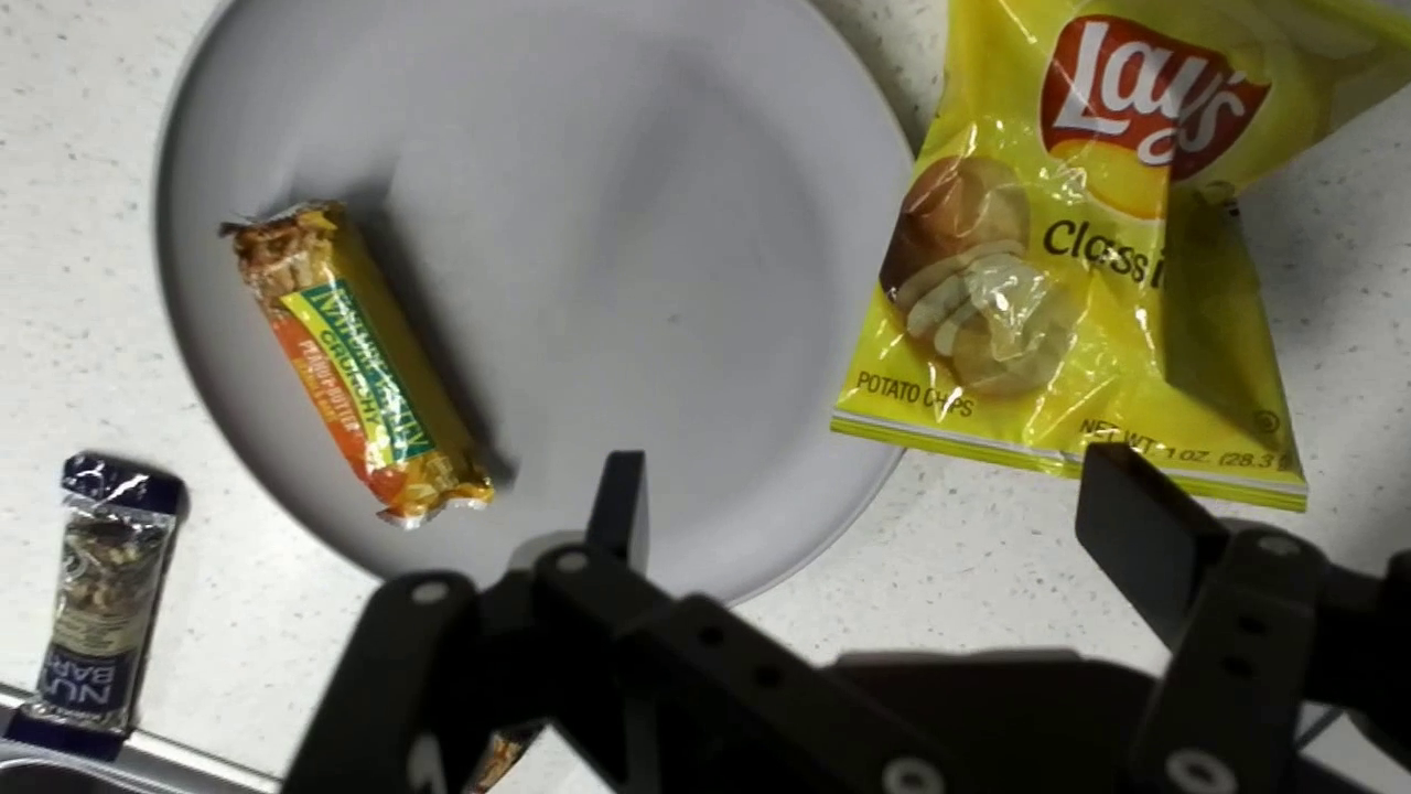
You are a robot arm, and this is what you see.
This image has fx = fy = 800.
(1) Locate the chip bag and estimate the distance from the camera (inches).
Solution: (1058, 275), 9 inches
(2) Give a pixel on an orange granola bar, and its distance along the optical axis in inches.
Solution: (359, 369), 11 inches
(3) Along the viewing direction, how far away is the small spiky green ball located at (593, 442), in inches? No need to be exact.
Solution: No small spiky green ball visible.
